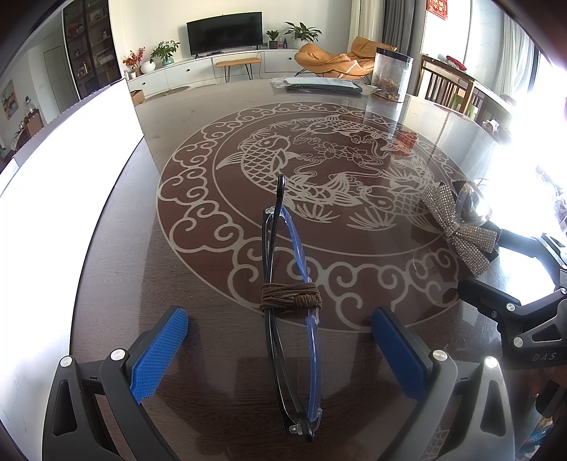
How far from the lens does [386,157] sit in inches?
8.12

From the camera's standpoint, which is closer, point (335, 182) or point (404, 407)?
point (404, 407)

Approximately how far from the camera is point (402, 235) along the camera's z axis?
147 mm

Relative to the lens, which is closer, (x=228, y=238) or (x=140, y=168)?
(x=228, y=238)

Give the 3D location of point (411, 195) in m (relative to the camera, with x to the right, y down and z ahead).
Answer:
(0.126, -0.047, 0.173)

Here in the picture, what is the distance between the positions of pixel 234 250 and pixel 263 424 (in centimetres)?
10.7

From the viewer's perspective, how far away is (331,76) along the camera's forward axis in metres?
1.421

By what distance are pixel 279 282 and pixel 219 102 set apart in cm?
33.4

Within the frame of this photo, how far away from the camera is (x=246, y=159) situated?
0.198 m

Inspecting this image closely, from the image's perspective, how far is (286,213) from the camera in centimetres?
15.0

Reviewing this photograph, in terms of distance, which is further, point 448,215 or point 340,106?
point 340,106

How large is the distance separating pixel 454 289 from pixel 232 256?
16.2 centimetres

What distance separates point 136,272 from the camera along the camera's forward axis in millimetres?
131

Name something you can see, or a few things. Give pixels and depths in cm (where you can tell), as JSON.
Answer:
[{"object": "dark counter", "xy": [198, 269], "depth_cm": 13.3}, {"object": "folded glasses", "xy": [315, 354]}, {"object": "brown cord", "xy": [291, 301]}]

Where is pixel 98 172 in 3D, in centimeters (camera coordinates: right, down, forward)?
(-18.0, -7.4, 15.5)

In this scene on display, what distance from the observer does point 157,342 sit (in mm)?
75

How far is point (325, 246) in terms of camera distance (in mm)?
142

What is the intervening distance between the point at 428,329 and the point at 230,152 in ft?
0.748
